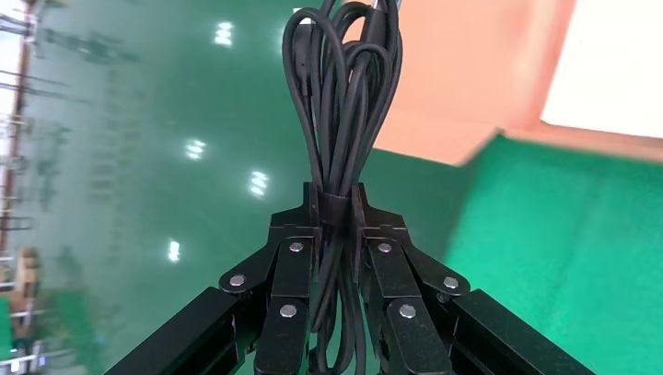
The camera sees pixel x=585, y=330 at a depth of 14.4 inches.
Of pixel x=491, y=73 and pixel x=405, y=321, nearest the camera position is pixel x=405, y=321.
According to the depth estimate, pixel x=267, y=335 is 3.4 inches from the camera.
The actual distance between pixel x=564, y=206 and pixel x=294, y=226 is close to 13.0 inches.
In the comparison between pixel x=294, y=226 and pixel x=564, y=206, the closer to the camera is pixel x=294, y=226.
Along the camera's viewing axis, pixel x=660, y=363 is 13.1 inches out.
